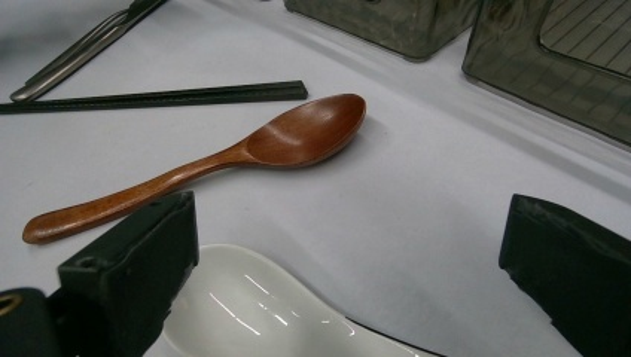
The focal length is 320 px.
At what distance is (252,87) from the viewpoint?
0.213 metres

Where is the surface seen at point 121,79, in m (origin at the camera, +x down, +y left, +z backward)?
(-0.078, 0.153, -0.253)

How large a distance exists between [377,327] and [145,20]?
1.140 feet

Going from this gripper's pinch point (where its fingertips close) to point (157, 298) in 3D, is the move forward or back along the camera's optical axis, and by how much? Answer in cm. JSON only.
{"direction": "back", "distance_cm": 4.5}

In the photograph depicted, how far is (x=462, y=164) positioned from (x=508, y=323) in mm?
74

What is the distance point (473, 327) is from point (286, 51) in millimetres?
213

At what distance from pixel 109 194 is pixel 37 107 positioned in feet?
0.403

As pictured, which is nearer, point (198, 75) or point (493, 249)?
point (493, 249)

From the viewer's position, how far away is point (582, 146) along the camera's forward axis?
0.509 ft

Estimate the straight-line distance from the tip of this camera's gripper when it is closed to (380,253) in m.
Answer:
0.039

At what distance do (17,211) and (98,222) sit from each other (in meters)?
0.061

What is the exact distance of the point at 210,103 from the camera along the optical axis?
8.47 inches

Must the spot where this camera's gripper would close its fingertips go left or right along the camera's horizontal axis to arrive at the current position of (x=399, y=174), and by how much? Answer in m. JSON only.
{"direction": "right", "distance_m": 0.033}

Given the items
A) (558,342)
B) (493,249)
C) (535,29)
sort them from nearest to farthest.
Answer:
(558,342), (493,249), (535,29)

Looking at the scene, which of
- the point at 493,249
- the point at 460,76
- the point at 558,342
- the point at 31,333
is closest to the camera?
the point at 31,333

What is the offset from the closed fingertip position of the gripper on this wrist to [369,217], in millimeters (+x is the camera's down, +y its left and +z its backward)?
(11, -16, -35)

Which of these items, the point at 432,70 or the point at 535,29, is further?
the point at 432,70

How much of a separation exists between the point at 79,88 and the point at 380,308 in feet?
0.906

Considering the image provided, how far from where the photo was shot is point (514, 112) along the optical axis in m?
0.175

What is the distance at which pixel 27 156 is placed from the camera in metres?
0.209

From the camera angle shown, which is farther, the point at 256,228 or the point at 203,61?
the point at 203,61

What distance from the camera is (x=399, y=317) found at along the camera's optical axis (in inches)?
4.71

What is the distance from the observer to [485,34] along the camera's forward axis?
171 millimetres

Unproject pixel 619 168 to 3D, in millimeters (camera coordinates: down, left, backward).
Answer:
(-4, -137, -145)

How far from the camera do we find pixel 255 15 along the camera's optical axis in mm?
289

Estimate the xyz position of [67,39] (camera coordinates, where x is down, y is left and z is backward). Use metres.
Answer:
(-0.136, 0.241, -0.313)

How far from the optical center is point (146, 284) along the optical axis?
6.3 centimetres
